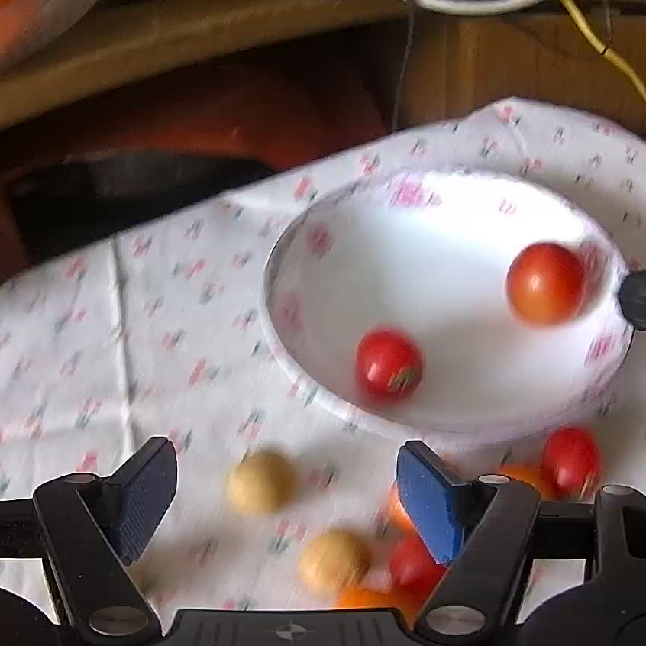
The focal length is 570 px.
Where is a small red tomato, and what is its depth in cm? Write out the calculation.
Location: (389, 364)
Edge pixels: (389, 329), (389, 403)
Span in the image = 403 - 329 = 74 px
True span: about 3.2 cm
Depth = focal length * true span / span in the image = 570 * 3.2 / 74 = 24.6 cm
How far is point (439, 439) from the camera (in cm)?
20.8
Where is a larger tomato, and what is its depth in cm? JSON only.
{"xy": [546, 284], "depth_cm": 24.6}
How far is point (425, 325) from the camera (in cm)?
28.2
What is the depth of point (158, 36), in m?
0.285
